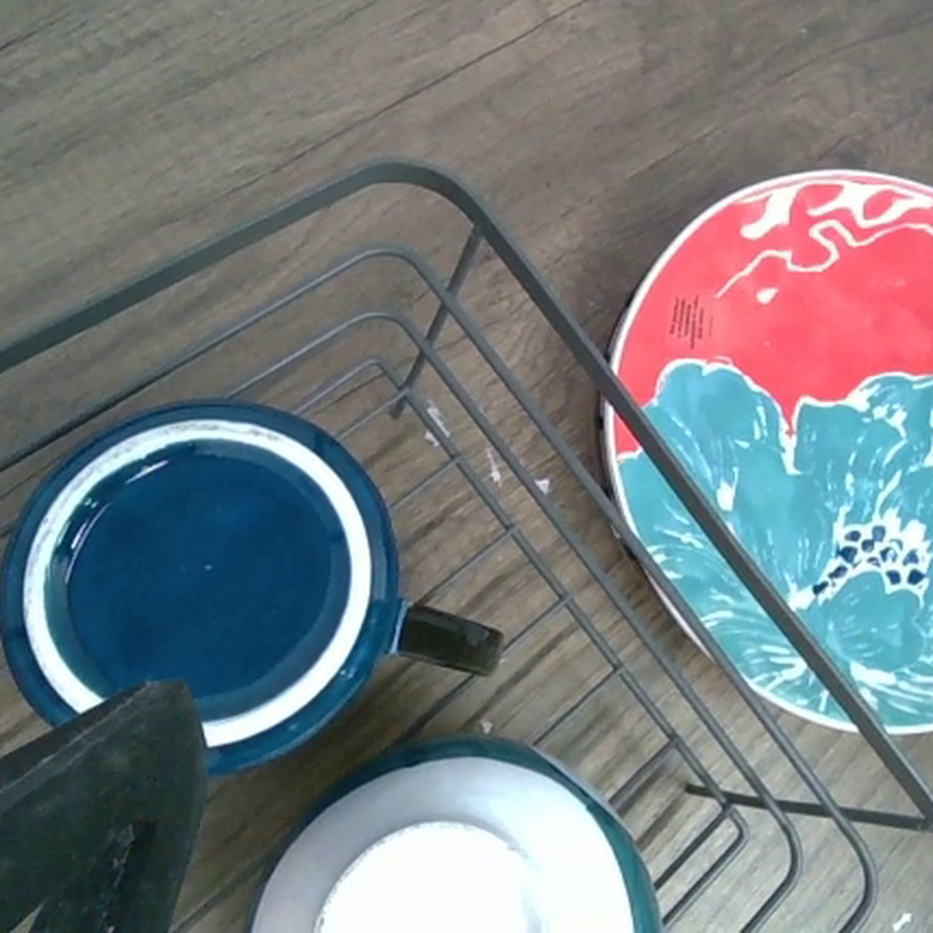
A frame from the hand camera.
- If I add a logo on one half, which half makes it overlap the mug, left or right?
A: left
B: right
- A
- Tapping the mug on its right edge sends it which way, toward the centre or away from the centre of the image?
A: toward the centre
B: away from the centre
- B
